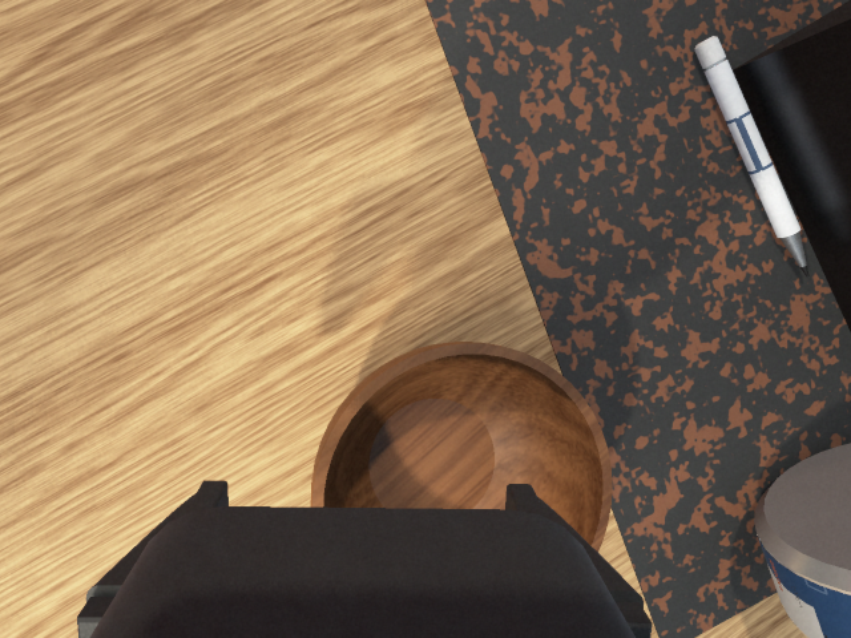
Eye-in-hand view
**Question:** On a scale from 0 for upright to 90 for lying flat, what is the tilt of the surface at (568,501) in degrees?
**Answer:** Approx. 17 degrees

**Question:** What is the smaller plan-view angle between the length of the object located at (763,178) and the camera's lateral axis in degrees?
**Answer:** Approx. 61 degrees

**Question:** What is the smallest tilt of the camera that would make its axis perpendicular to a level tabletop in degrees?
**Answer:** Approx. 16 degrees

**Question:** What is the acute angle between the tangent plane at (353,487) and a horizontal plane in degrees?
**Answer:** Approx. 42 degrees

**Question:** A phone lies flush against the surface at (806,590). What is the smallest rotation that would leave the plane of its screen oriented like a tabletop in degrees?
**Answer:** Approx. 88 degrees

